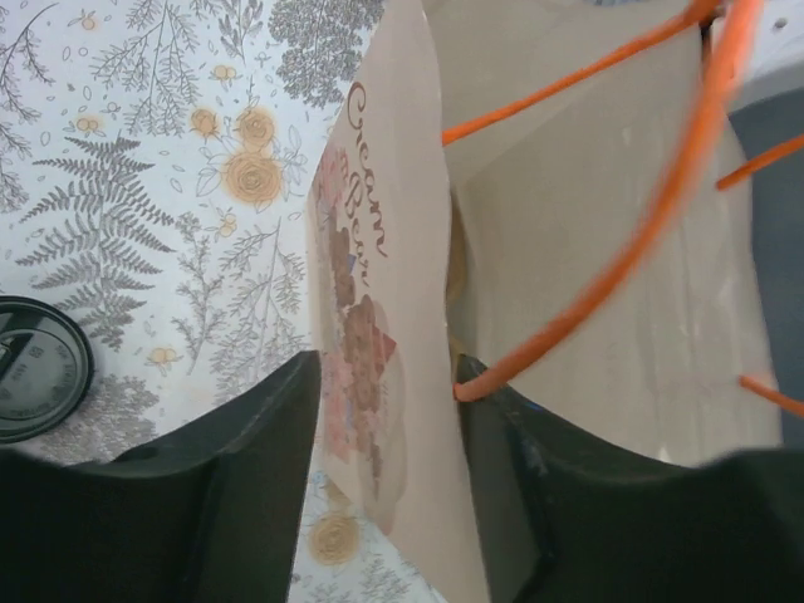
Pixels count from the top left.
How much do the fingers need to go left or right to get in line with the black lid at (45, 352)? Measure in cm. Roughly is fine. Number only. Use signs: + is right.
-23

Going 25cm along the direction the fingers point: short of the black lid at (45, 352) still? True or false?
False

